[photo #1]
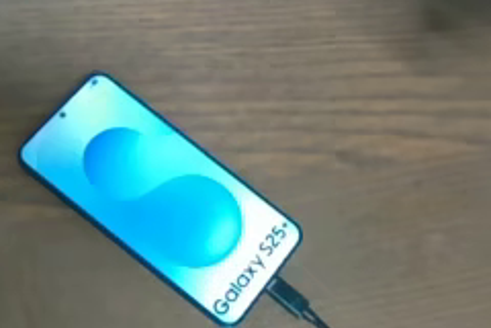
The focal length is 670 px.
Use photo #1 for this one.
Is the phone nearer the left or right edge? left
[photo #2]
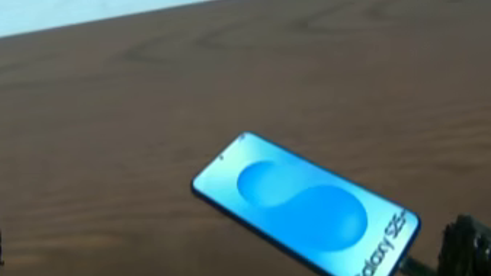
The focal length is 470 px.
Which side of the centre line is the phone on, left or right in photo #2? right
